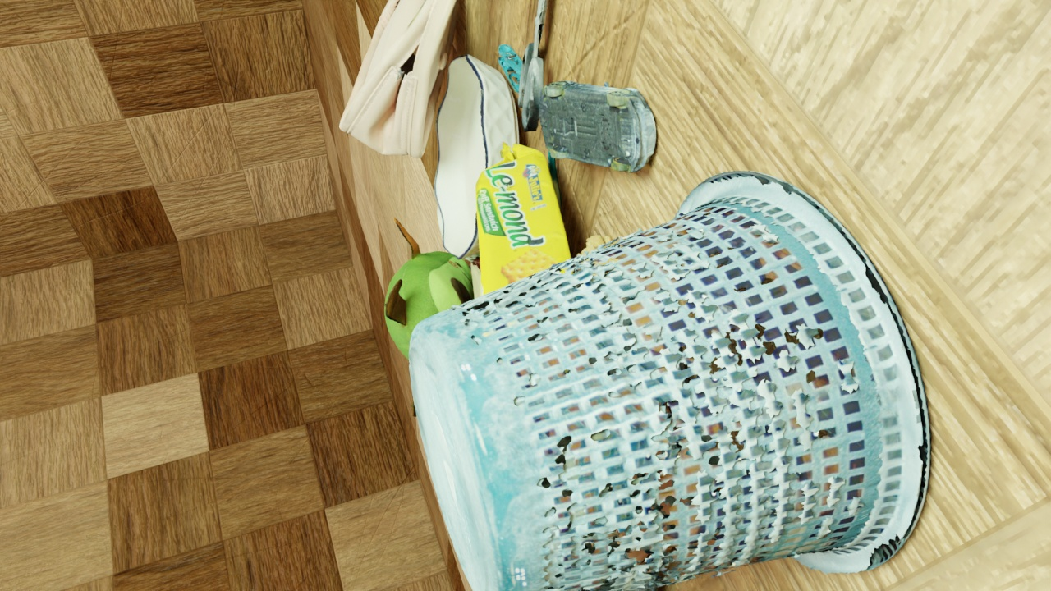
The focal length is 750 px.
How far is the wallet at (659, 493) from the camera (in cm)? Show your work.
Edges: (657, 398), (657, 568)
Actual size: about 12.9 cm
Size in pixels = 568 - 398 = 170 px
Distance from the camera = focal length * actual size / size in pixels = 750 * 12.9 / 170 = 56.9 cm
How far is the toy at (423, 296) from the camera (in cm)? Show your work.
Edges: (395, 219), (408, 356)
Actual size: about 15.7 cm
Size in pixels = sqrt((408 - 395)^2 + (356 - 219)^2) = 138 px
Distance from the camera = focal length * actual size / size in pixels = 750 * 15.7 / 138 = 85.3 cm
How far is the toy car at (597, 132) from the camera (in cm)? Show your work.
Edges: (539, 123), (655, 124)
Actual size: about 8.1 cm
Size in pixels = sqrt((655 - 539)^2 + (124 - 123)^2) = 116 px
Distance from the camera = focal length * actual size / size in pixels = 750 * 8.1 / 116 = 52.4 cm
